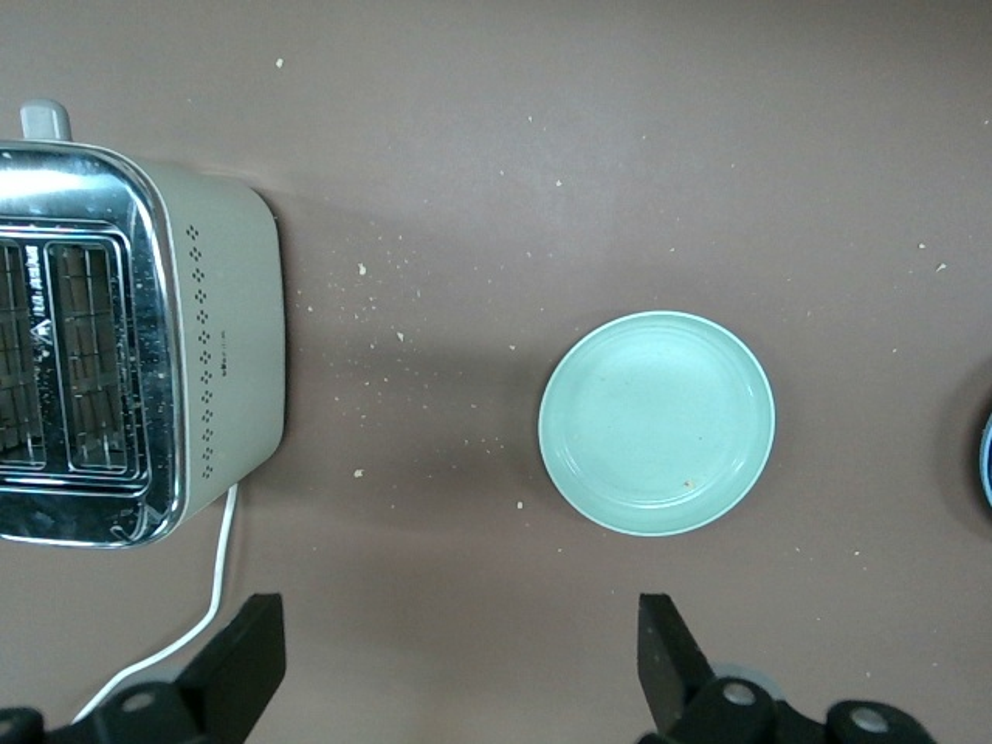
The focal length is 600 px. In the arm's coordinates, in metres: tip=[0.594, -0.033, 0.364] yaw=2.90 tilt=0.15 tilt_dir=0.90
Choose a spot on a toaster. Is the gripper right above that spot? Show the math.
Toaster: at (143, 324)
Going straight down, the gripper lands at: (516, 353)
Error right in the picture ≈ -0.210 m
Error up in the picture ≈ 0.053 m
Picture right, in the arm's axes = (cos(yaw), sin(yaw)) = (cos(2.90), sin(2.90)) = (-0.971, 0.239)
Picture up, in the arm's axes = (-sin(yaw), cos(yaw)) = (-0.239, -0.971)
Move = error right × picture right + error up × picture up = -0.210 × (-0.971, 0.239) + 0.053 × (-0.239, -0.971) = (0.191, -0.102) m
New position = tip + move = (0.594, -0.033) + (0.191, -0.102) = (0.785, -0.135) m
Length of the move = √(0.191² + (-0.102)²) = 0.217 m
Lined up (within 0.02 m)? 0.217 ≥ 0.02, so no
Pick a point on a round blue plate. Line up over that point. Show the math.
Round blue plate: at (656, 425)
Going straight down, the gripper lands at: (516, 353)
Error right in the picture ≈ 0.123 m
Error up in the picture ≈ -0.064 m
Picture right, in the arm's axes = (cos(yaw), sin(yaw)) = (cos(2.90), sin(2.90)) = (-0.971, 0.239)
Picture up, in the arm's axes = (-sin(yaw), cos(yaw)) = (-0.239, -0.971)
Move = error right × picture right + error up × picture up = 0.123 × (-0.971, 0.239) + (-0.064) × (-0.239, -0.971) = (-0.104, 0.092) m
New position = tip + move = (0.594, -0.033) + (-0.104, 0.092) = (0.490, 0.059) m
Length of the move = √((-0.104)² + 0.092²) = 0.139 m
Lined up to begin with (within 0.02 m)? 0.139 ≥ 0.02, so no
